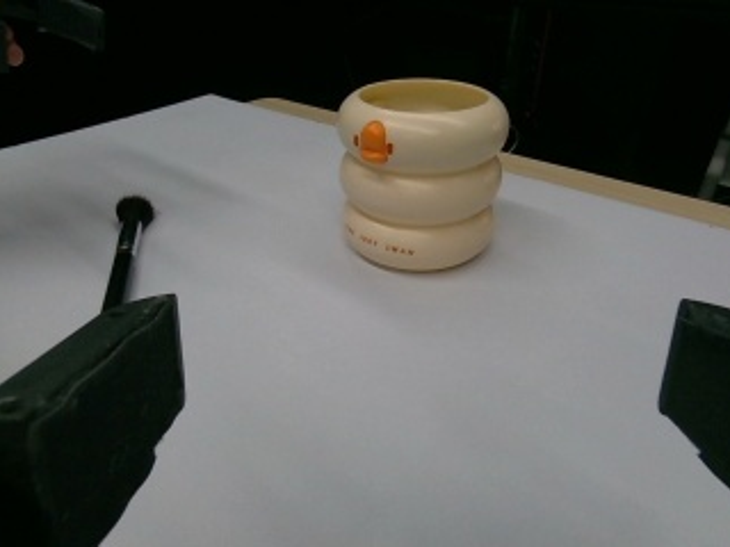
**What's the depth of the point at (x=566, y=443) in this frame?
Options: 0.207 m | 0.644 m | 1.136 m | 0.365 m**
0.207 m

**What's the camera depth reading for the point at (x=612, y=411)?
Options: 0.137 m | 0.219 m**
0.219 m

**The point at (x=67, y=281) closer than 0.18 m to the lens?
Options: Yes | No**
No

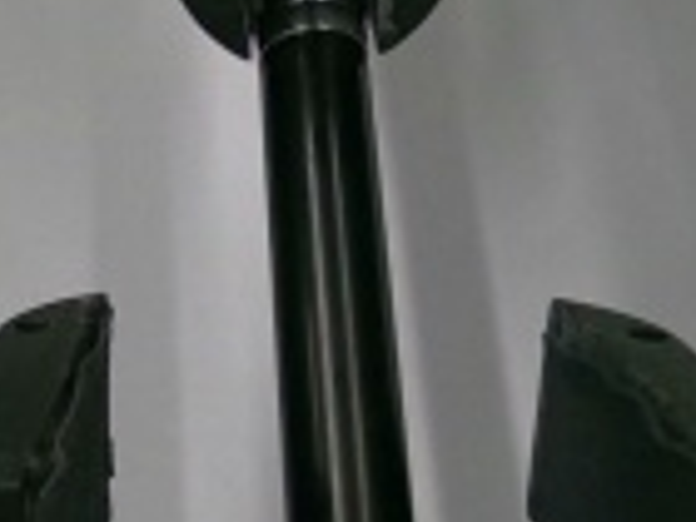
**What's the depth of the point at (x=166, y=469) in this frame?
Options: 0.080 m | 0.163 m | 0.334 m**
0.163 m

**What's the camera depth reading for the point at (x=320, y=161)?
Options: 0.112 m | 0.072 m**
0.112 m

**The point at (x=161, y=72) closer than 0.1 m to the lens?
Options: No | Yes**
No

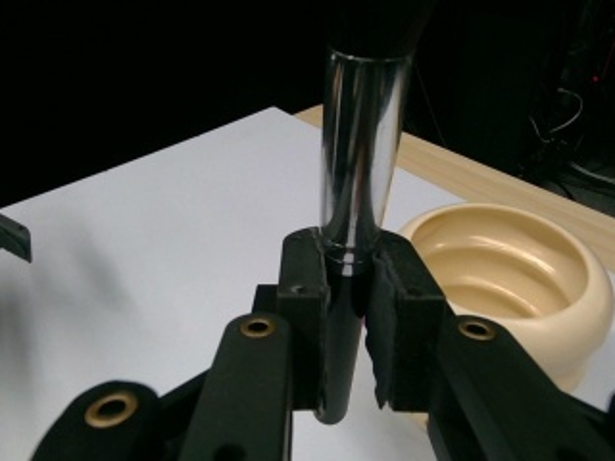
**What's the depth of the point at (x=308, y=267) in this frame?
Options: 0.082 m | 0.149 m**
0.082 m

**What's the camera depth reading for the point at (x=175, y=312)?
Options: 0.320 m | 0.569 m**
0.320 m

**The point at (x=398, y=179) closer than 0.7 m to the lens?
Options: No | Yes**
Yes

